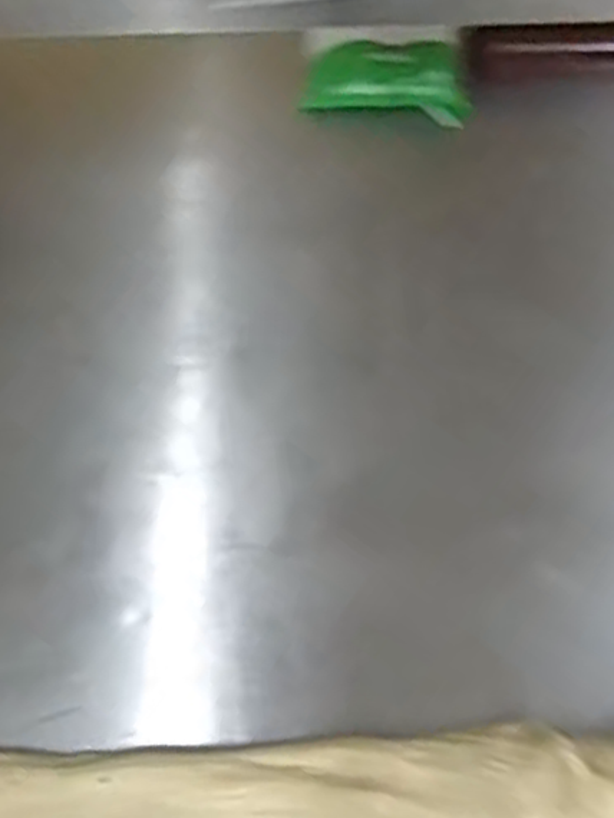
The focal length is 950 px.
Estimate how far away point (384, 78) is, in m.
0.665
